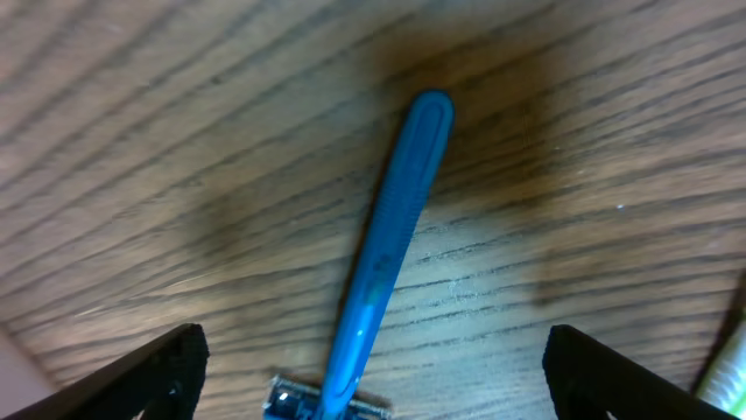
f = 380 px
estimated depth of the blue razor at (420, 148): 87 mm
